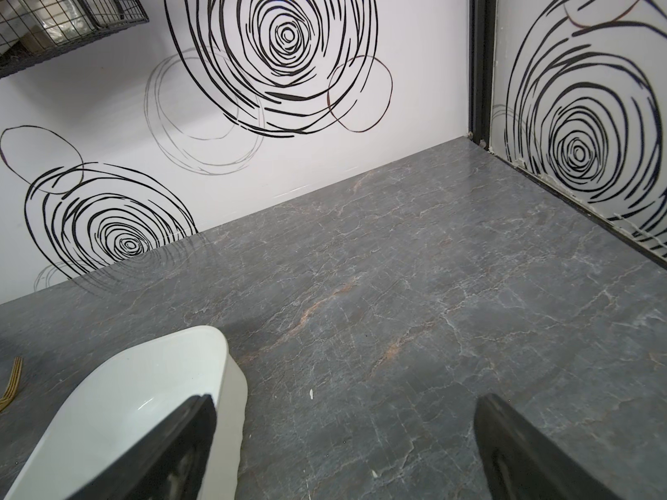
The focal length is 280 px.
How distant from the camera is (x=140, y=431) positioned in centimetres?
29.1

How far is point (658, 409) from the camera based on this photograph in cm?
17.8

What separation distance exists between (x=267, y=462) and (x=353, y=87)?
522 millimetres

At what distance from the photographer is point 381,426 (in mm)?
226

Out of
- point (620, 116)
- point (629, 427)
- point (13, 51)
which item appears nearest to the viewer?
point (629, 427)

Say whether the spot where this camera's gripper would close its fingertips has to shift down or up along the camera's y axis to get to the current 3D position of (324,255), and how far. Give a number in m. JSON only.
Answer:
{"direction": "up", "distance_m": 0.043}

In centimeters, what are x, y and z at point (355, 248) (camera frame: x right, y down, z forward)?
(3.1, -0.1, 39.6)

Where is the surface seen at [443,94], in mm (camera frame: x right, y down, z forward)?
(210, -275, 523)

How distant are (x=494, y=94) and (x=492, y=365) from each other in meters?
0.472

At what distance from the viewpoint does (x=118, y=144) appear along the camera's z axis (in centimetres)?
51.8

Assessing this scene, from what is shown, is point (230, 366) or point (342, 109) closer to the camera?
point (230, 366)

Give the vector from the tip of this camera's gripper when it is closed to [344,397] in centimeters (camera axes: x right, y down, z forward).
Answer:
(0.6, 7.3, 15.7)

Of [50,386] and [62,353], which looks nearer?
[50,386]

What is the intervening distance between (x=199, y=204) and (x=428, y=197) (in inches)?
17.86

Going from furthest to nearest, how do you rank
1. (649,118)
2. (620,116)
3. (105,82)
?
(105,82) → (620,116) → (649,118)

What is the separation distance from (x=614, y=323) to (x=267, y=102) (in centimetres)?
54.2

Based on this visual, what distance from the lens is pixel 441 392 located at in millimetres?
229

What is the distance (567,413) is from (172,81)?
0.637m

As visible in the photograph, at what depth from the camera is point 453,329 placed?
0.264 meters

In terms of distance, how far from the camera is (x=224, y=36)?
0.452m

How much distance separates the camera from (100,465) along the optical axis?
26.8cm

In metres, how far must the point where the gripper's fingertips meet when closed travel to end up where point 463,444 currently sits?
0.161

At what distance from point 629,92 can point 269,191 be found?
0.540 m

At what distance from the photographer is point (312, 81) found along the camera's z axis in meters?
0.494

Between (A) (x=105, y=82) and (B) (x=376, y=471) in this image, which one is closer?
(B) (x=376, y=471)

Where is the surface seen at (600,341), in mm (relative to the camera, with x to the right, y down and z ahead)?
(214, 68, 217)

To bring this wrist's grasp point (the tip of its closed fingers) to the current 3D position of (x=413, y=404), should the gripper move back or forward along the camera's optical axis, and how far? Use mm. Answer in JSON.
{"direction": "forward", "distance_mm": 134}
